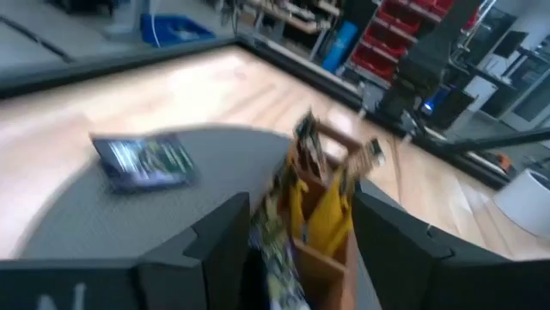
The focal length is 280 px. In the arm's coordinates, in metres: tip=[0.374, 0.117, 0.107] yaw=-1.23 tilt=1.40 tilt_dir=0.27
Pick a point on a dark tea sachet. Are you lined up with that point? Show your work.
Dark tea sachet: at (146, 162)
Where the gripper would land, going straight down: (257, 280)
Gap right in the picture ≈ -0.092 m
Gap up in the picture ≈ 0.113 m
Picture right, in the arm's axes = (cos(yaw), sin(yaw)) = (cos(-1.23), sin(-1.23)) = (0.334, -0.942)
Picture up, in the arm's axes = (-sin(yaw), cos(yaw)) = (0.942, 0.334)
Move = gap right · picture right + gap up · picture up = -0.092 · (0.334, -0.942) + 0.113 · (0.942, 0.334) = (0.076, 0.124) m
Goal = tip + move = (0.374, 0.117) + (0.076, 0.124) = (0.450, 0.241) m
Length of the move = √(0.076² + 0.124²) = 0.145 m
Lined up (within 0.02 m)? 0.145 ≥ 0.02, so no
